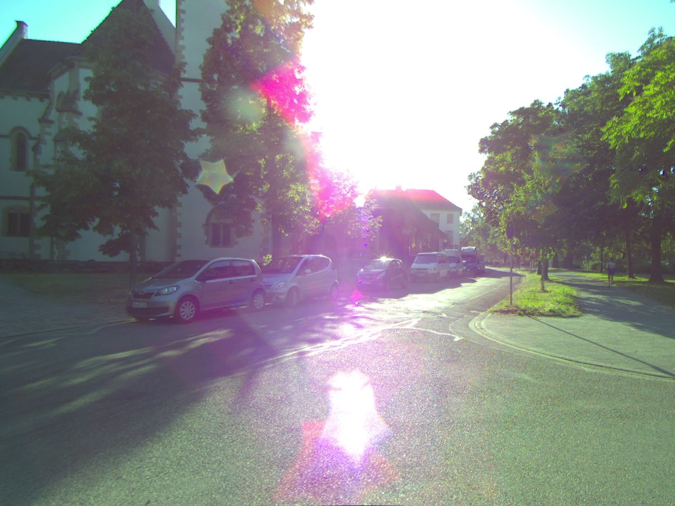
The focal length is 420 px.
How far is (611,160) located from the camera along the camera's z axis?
51.0ft

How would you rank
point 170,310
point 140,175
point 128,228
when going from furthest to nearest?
point 128,228, point 140,175, point 170,310

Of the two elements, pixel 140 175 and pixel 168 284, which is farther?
pixel 140 175

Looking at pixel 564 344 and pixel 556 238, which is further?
pixel 556 238

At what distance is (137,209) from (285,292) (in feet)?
21.5

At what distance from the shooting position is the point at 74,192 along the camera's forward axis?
479 inches

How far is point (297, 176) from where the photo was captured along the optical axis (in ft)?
62.4

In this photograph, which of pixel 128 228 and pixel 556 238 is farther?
pixel 556 238

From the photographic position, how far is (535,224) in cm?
1939

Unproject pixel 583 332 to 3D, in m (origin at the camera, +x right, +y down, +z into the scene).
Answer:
(5.36, 1.68, 8.73)

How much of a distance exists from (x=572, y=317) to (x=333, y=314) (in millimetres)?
6432

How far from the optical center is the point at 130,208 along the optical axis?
14216mm

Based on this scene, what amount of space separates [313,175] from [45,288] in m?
10.7

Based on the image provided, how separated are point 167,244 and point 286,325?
70.7ft

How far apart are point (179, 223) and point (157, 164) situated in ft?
47.1

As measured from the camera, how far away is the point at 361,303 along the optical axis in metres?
13.1

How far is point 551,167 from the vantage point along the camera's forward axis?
1132 inches

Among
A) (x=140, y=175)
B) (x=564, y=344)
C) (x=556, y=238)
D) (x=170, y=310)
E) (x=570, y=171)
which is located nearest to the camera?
(x=564, y=344)

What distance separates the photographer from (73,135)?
13383 millimetres

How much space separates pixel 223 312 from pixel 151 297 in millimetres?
2042

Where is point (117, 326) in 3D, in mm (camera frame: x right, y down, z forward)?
(-4581, 1471, 8971)

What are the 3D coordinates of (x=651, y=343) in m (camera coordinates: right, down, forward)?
(5.99, 1.65, 7.54)

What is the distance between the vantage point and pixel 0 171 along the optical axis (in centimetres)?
3134
